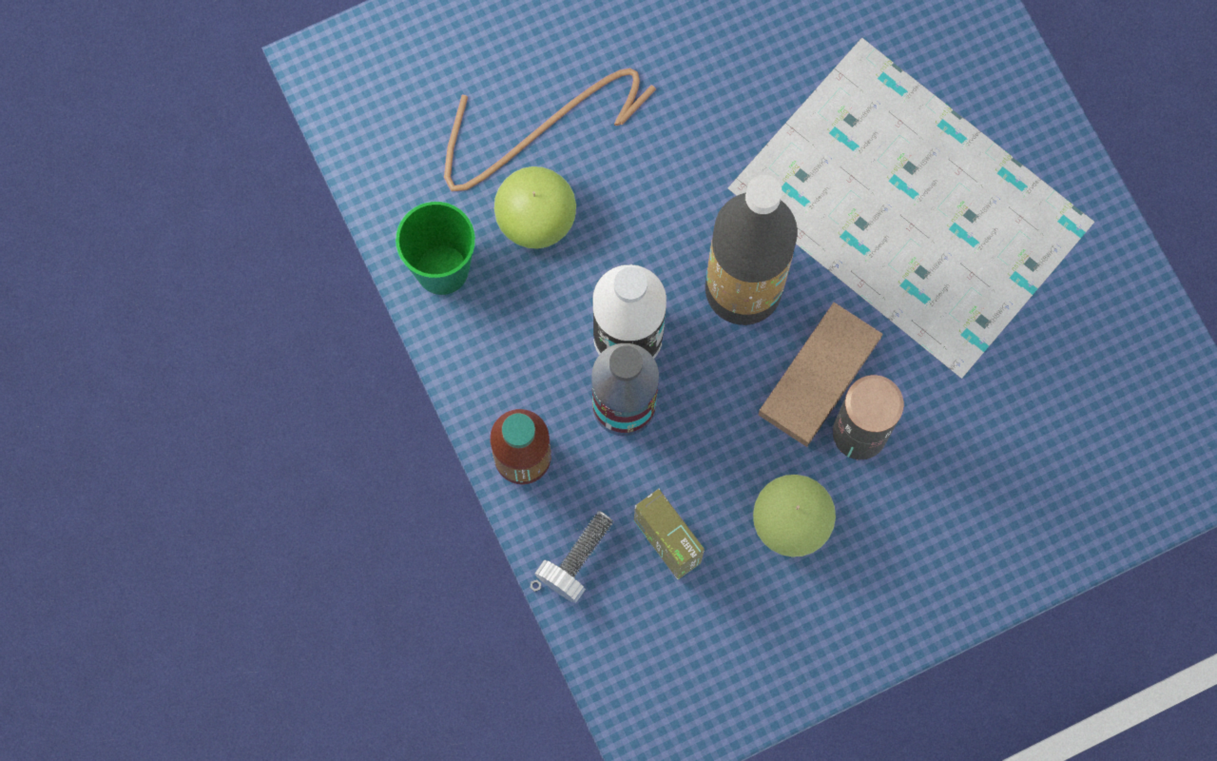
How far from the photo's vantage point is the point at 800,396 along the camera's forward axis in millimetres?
2283

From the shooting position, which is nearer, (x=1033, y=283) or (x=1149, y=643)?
(x=1033, y=283)

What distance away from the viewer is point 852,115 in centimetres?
237.4

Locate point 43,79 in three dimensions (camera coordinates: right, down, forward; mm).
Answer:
(-800, -426, 3361)

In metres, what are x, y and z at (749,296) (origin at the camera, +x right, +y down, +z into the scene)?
(0.132, -0.079, 2.221)

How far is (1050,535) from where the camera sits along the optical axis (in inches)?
89.53

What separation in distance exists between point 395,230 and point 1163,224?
1386mm

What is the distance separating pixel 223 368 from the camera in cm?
326.3

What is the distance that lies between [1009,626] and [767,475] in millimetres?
270

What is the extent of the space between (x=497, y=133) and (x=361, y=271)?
96.1 cm

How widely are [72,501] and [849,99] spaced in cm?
135.6

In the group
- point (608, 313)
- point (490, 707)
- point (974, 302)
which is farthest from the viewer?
point (490, 707)

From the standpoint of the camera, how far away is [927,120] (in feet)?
7.785

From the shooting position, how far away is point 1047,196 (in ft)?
7.724

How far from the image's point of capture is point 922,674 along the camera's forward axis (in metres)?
3.167

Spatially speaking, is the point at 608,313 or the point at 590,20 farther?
the point at 590,20

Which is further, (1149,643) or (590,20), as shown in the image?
(1149,643)

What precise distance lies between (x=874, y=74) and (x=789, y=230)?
0.324 meters

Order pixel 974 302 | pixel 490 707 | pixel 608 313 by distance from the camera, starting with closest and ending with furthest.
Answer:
1. pixel 608 313
2. pixel 974 302
3. pixel 490 707

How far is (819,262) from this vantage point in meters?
2.337

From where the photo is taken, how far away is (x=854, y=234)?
2344 mm

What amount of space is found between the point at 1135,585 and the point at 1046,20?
2.679 feet

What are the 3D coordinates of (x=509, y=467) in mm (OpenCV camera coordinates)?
(-93, 81, 2214)
